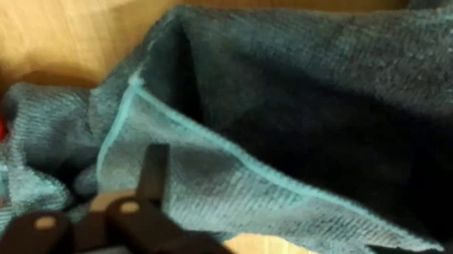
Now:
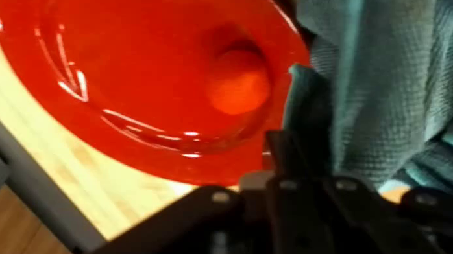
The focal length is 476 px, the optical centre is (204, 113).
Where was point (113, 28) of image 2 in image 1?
out of view
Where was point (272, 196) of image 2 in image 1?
on the gripper
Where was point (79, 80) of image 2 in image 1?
out of view
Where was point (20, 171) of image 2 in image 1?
out of view
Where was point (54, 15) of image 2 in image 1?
out of view
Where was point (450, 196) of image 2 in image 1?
on the gripper
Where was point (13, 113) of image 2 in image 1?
out of view
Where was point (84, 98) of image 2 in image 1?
out of view
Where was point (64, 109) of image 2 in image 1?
out of view
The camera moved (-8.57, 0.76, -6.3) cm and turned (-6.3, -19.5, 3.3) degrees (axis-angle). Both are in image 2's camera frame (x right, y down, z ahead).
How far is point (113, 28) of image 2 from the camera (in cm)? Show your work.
Same point in image 1: out of view, so can't triangulate
Depth by eye ≈ 36.0 cm
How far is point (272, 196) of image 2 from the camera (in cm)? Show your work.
Same point in image 1: it moves with the camera, so can't triangulate
Depth by eye ≈ 12.0 cm
